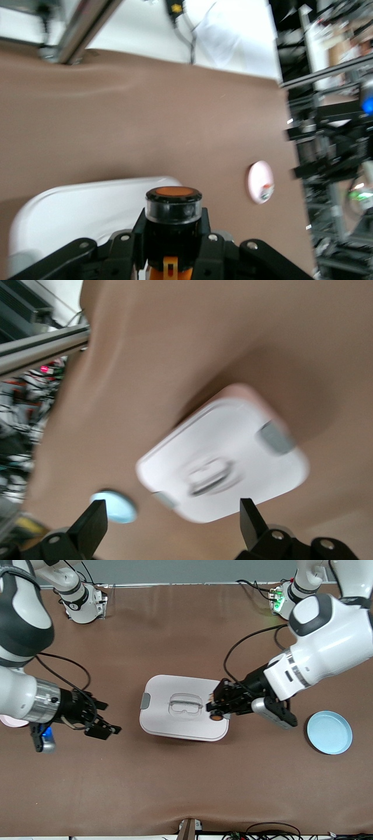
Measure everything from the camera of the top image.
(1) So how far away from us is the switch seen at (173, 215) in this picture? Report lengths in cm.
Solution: 12.4 cm
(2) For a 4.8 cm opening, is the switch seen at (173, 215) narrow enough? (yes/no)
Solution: Yes
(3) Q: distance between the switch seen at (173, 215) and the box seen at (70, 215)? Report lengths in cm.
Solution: 31.3 cm
